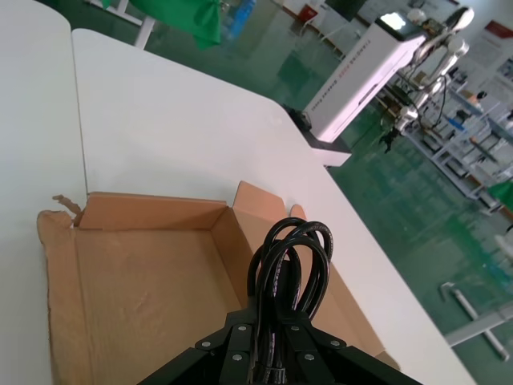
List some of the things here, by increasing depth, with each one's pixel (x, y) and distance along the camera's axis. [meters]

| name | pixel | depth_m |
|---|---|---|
| cardboard box | [135, 282] | 0.319 |
| white robot base cabinet | [394, 42] | 1.767 |
| blue plastic bottle | [242, 14] | 4.141 |

